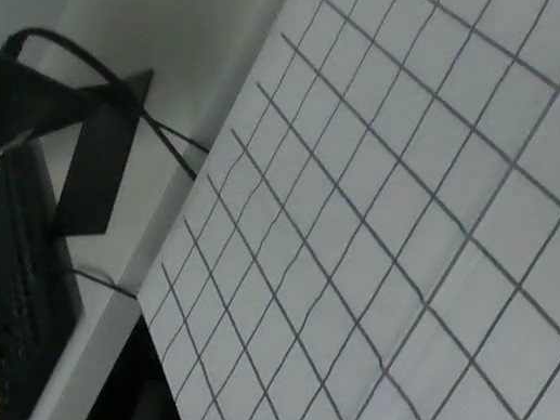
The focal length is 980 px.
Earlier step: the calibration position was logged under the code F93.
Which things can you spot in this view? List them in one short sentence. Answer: I can see a white surface with a grid of dark lines, a white desk edge, black cables, a flat black piece and some dark equipment on the left.
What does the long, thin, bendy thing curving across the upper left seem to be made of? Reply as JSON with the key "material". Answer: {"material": "rubber or plastic"}
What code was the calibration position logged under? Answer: It was logged under the code F93.
From the camera, how far is pixel (74,289)? Give it in cm. Tell me briefly. Answer: Pixel (74,289) is at a depth of 86.2 centimeters.
Guess how far the white desk at (106,309) is from the lens. Give it in cm. Tell me briefly. Answer: The white desk at (106,309) sits 80.3 centimeters from the camera.
how much behind pixel (340,218) is pixel (94,241)
Give it in cm. Tell me briefly. Answer: The range offset of pixel (94,241) beyond pixel (340,218) is 26.4 centimeters.
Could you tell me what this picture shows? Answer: It is a dim, tilted close-up of a pale surface crossed by grey grid lines, beside a white desk edge with black cables and dark objects on it.
